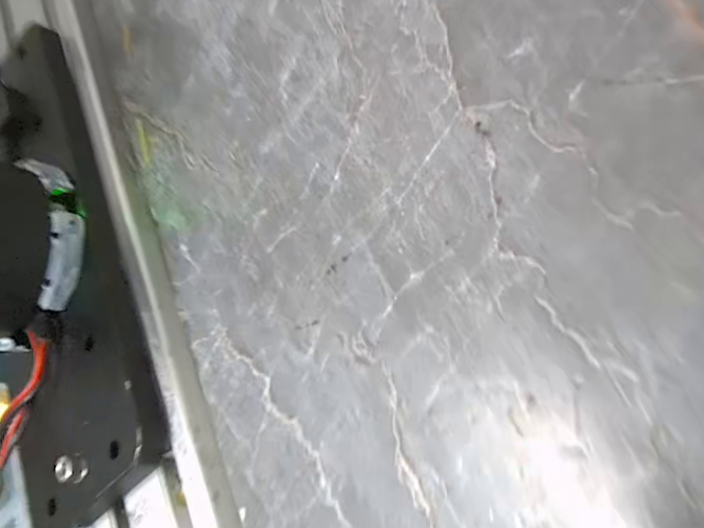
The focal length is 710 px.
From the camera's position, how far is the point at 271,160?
0.241 m

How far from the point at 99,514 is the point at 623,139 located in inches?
8.41

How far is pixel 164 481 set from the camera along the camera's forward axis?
0.248 metres

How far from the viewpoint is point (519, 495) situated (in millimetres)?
163

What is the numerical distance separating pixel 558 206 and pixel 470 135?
0.034m

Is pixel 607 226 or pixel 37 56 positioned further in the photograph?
pixel 37 56

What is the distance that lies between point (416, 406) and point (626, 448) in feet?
0.191

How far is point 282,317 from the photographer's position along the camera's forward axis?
225mm

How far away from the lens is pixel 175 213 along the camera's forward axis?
0.270 metres

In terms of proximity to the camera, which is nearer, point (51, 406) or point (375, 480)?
point (375, 480)

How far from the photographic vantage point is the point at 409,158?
0.203 metres

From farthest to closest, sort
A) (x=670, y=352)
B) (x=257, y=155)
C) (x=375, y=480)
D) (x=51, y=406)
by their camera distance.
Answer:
(x=51, y=406), (x=257, y=155), (x=375, y=480), (x=670, y=352)

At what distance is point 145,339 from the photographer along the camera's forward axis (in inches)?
10.31

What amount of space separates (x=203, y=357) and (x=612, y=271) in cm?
14.3

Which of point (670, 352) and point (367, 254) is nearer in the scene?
point (670, 352)

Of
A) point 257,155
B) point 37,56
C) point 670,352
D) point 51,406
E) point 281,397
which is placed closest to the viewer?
point 670,352

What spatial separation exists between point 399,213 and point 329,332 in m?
0.039

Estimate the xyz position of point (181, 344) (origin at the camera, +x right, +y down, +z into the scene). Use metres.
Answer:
(-0.056, 0.026, 0.255)

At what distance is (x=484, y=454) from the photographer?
0.172 metres

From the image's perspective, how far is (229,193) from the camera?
0.252 m

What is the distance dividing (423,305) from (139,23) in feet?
0.601

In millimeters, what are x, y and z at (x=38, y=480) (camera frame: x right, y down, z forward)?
(-112, 75, 282)

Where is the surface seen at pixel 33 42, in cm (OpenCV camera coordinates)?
(-13.1, -8.7, 33.4)
